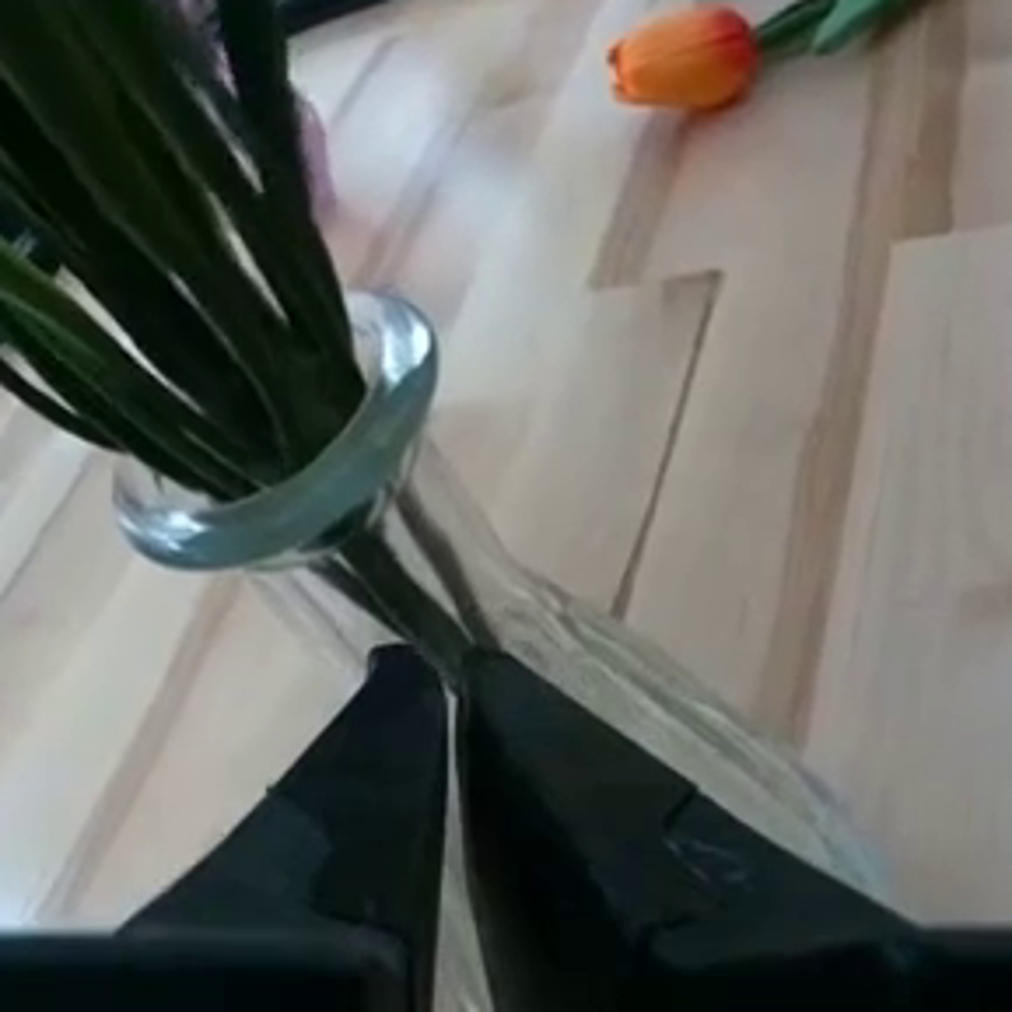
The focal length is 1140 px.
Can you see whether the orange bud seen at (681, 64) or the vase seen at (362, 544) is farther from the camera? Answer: the orange bud
